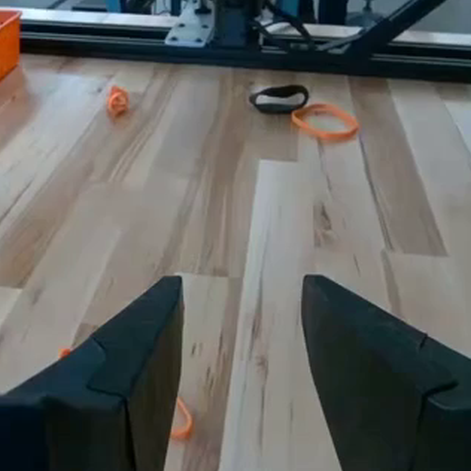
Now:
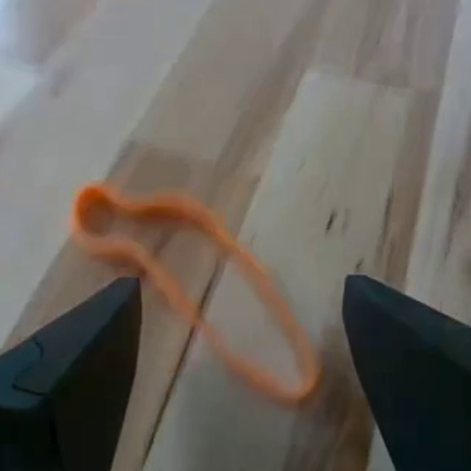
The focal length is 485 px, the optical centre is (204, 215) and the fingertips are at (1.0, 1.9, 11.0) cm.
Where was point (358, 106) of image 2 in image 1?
[202, 290]
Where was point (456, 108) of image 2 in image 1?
[251, 286]
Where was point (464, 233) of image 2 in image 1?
[258, 346]
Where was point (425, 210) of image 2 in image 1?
[239, 338]
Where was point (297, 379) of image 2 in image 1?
[183, 423]
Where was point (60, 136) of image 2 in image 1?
[41, 326]
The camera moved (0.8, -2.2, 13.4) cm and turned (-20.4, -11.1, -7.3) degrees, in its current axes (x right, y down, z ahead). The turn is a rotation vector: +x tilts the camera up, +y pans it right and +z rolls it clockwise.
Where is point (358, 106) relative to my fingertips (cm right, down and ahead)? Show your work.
Match in image 1: (202, 290)
Lens distortion: small
Corrected for the turn = (202, 290) rotated by (20.4, 11.1, 7.3) degrees = (300, 120)
Parallax in x = 300 - 358 = -58 px
Pixels from centre = 300 - 204 = 96 px
Depth = (focal length * move right - pixels from centre * move ahead) / parallax = (485 * 0.8 - 96 * 13.4) / (-58) = (388 - 1286.4) / (-58) = -898.4 / (-58) = 15.5 cm
Right of the camera = (x - centre x) * depth / focal length = (358 - 204) * 15.5 / 485 = 4.9 cm
Down from the camera = (y - centre y) * depth / focal length = (106 - 215) * 15.5 / 485 = -3.5 cm
From the fingertips = (right, down, depth) - fingertips = (4.9, -3.5, 15.5) - (1.0, 1.9, 11.0) = (3.9, -5.4, 4.5) cm
Between the fingers? no
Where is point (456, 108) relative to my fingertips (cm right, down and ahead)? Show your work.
Match in image 1: (251, 286)
Lens distortion: small
Corrected for the turn = (251, 286) rotated by (20.4, 11.1, 7.3) degrees = (352, 123)
Parallax in x = 352 - 456 = -104 px
Pixels from centre = 352 - 204 = 148 px
Depth = (focal length * move right - pixels from centre * move ahead) / parallax = (485 * 0.8 - 148 * 13.4) / (-104) = (388 - 1983.2) / (-104) = -1595.2 / (-104) = 15.3 cm
Right of the camera = (x - centre x) * depth / focal length = (456 - 204) * 15.3 / 485 = 7.9 cm
Down from the camera = (y - centre y) * depth / focal length = (108 - 215) * 15.3 / 485 = -3.4 cm
From the fingertips = (right, down, depth) - fingertips = (7.9, -3.4, 15.3) - (1.0, 1.9, 11.0) = (6.9, -5.3, 4.3) cm
Between the fingers? no
